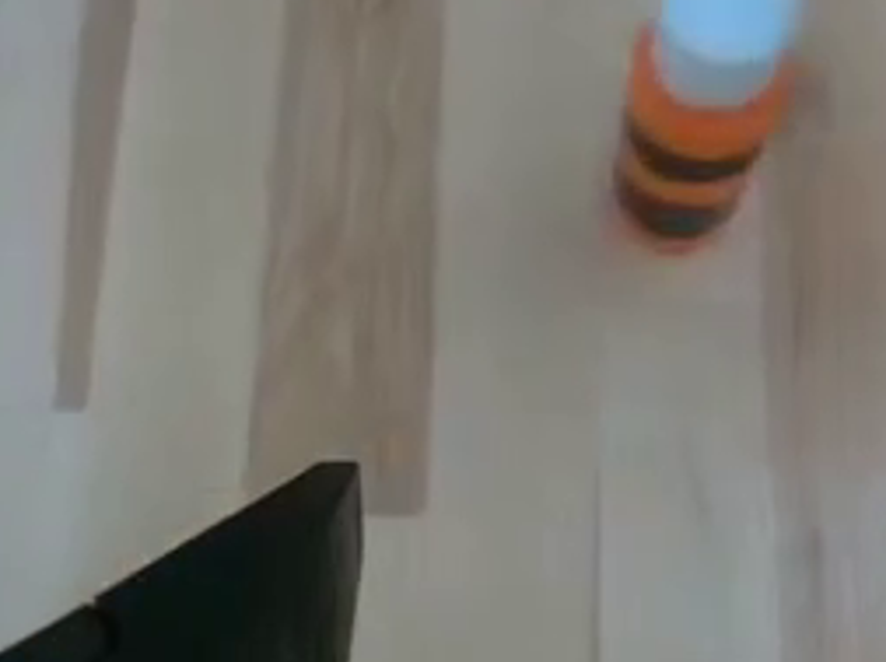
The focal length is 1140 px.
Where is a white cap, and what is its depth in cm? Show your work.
Location: (726, 22)
Edge pixels: (656, 26), (796, 26)
Span in pixels = 796 − 656 = 140 px
Real span ≈ 2.6 cm
Depth = focal length × real span / span in pixels = 1140 × 2.6 / 140 = 21.2 cm
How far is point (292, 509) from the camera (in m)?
0.093
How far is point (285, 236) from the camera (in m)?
0.308
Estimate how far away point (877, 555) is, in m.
0.282
